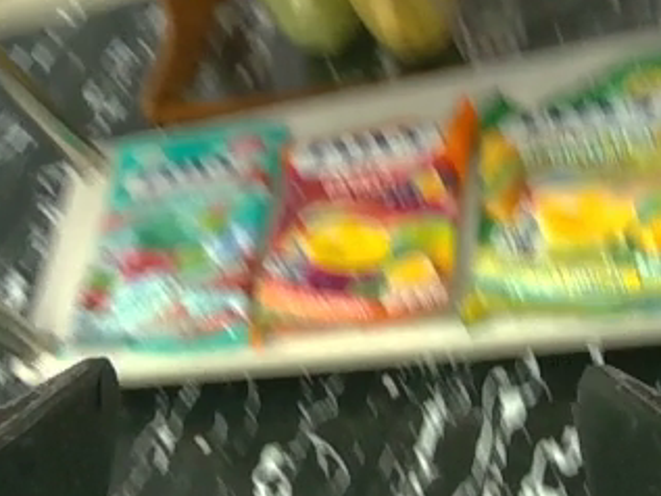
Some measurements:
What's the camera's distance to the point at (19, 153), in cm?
79.9 cm

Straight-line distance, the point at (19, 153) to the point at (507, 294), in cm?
55.7 cm

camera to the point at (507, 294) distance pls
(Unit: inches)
16.6 in

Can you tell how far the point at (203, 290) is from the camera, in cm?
50.5 cm

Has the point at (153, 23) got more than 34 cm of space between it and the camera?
Yes

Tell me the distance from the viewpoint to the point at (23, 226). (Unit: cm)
74.0 cm

